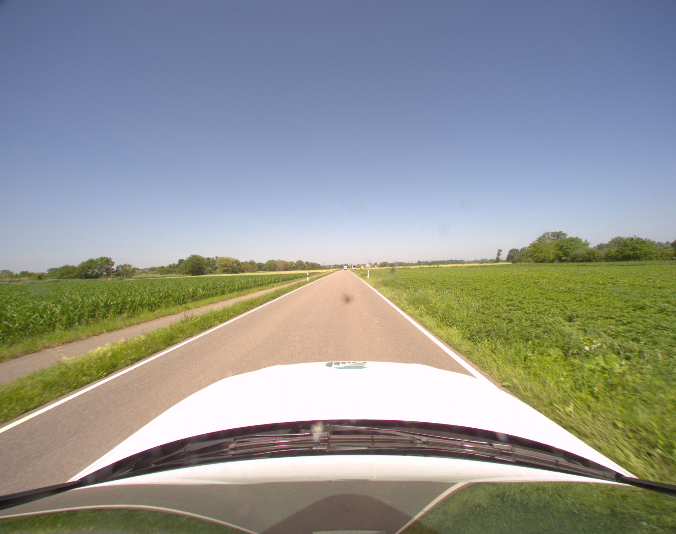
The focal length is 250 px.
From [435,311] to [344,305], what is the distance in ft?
12.0

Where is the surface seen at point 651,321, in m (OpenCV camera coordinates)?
(6.83, 1.22, 5.60)

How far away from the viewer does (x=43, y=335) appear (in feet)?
24.9

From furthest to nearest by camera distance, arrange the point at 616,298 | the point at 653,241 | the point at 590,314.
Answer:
1. the point at 653,241
2. the point at 616,298
3. the point at 590,314

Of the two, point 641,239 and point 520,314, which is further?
point 641,239

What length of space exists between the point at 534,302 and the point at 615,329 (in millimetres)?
3552

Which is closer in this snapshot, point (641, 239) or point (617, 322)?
point (617, 322)

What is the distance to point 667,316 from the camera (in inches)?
259

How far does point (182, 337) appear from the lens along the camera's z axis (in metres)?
6.14

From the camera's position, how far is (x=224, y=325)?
748cm

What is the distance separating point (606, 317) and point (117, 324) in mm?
14932

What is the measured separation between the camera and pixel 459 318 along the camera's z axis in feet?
19.1

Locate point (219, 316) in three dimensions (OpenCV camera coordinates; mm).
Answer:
(-4026, 1642, 8293)

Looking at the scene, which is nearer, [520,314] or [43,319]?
[520,314]

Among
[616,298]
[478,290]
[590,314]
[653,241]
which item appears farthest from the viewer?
[653,241]

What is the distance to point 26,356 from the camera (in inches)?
241

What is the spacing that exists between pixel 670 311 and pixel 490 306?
4.49m

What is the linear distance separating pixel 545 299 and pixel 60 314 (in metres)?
17.5

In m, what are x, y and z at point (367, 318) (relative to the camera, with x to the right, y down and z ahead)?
(0.73, 1.52, 7.39)

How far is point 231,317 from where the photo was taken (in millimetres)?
8693

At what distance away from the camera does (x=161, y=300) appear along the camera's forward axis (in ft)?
40.9

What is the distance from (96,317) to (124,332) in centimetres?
228

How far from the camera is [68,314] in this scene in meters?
8.38
